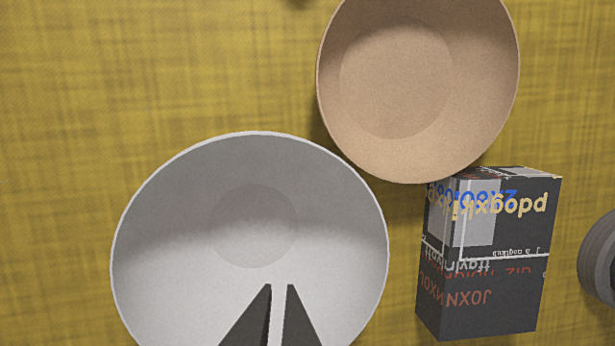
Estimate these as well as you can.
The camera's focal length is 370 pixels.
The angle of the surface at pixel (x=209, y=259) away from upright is 56°.
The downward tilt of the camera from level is 74°.
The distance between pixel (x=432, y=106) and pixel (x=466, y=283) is 12 centimetres.
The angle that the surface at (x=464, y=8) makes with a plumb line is 36°.
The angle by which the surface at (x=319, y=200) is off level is 41°.
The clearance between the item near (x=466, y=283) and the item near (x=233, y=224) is 6 centimetres.
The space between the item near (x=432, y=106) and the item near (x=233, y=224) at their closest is 1 centimetre.
